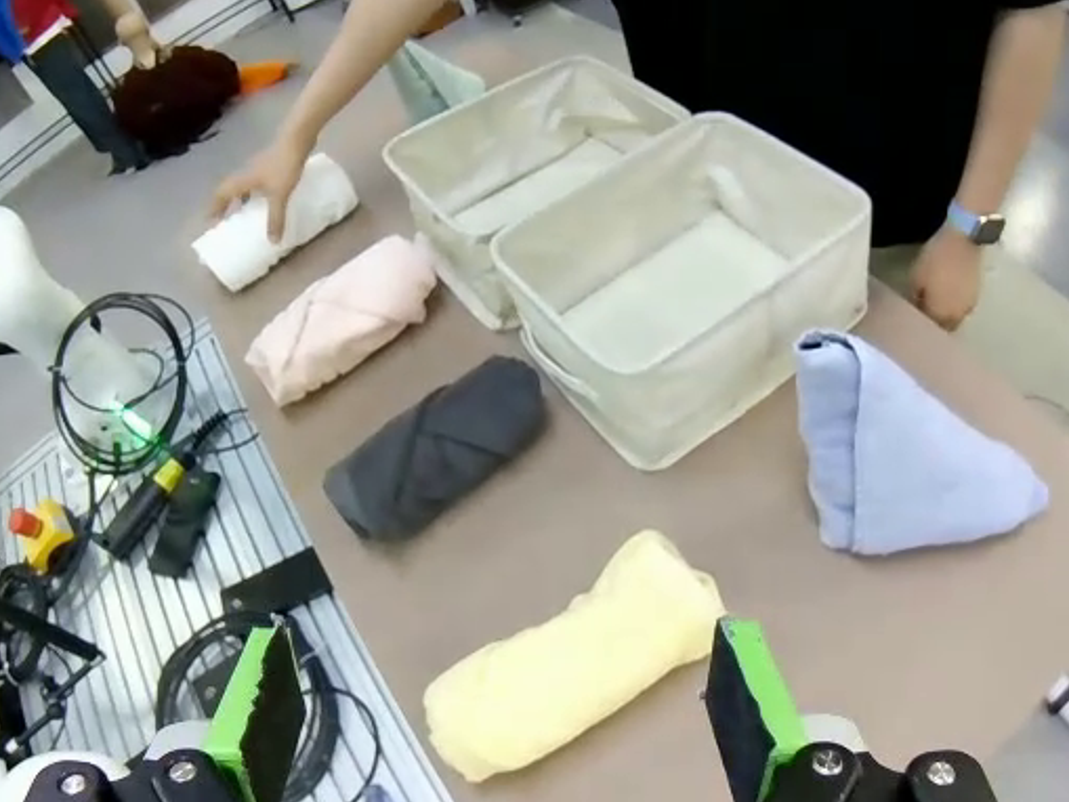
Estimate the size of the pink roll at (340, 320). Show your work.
True size ≈ 21.5 cm
Endpoints: (259, 377), (429, 260)
Apparent size = √((429 - 259)² + (377 - 260)²) = 206 px
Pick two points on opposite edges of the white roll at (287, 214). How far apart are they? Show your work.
True size ≈ 21.1 cm
Endpoints: (211, 270), (345, 174)
Apparent size = √((345 - 211)² + (270 - 174)²) = 165 px
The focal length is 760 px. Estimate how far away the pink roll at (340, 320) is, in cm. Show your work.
Distance from the camera = focal length · true size / apparent size = 760 · 21.5 / 206 = 79.3 cm
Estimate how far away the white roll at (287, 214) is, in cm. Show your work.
Distance from the camera = focal length · true size / apparent size = 760 · 21.1 / 165 = 97.2 cm
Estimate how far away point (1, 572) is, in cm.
93.1
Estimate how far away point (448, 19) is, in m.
3.123
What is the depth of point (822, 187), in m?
0.623
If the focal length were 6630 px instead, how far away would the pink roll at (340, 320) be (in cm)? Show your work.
Distance from the camera = focal length · true size / apparent size = 6630 · 21.5 / 206 = 692.0 cm
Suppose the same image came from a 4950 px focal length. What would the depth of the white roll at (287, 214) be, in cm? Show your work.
Distance from the camera = focal length · true size / apparent size = 4950 · 21.1 / 165 = 633.0 cm
